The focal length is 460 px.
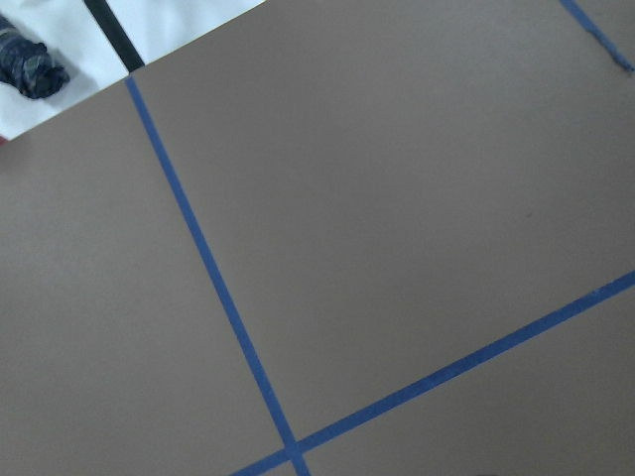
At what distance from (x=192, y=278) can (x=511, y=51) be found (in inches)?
13.64

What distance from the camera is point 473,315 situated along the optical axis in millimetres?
362

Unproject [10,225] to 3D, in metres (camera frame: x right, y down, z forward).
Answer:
(-0.301, -0.015, 0.450)

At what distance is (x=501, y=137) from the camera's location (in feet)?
1.286

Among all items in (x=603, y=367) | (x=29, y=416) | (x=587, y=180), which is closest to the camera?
(x=603, y=367)

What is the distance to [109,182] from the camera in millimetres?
443

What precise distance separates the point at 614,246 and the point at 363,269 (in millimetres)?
195

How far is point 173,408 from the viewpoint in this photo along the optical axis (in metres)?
0.383

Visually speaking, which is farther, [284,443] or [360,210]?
[360,210]

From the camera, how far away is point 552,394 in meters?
0.340

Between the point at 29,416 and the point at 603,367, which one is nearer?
the point at 603,367

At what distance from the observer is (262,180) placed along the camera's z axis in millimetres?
418

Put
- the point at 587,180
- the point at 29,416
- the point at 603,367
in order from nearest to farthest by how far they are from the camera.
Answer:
the point at 603,367, the point at 587,180, the point at 29,416

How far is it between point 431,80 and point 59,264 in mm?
382

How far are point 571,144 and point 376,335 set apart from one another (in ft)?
0.739

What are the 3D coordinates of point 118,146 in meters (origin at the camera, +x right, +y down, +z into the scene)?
(-0.195, -0.093, 0.452)

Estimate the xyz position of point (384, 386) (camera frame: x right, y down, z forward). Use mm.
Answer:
(52, 114, 360)

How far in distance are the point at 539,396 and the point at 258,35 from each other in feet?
1.329

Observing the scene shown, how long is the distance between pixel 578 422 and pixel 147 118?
0.453 metres

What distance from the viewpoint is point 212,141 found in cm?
43.6

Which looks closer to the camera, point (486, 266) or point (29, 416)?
point (486, 266)

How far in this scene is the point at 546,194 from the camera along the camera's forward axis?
375 mm

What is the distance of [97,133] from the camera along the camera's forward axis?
45.9 centimetres
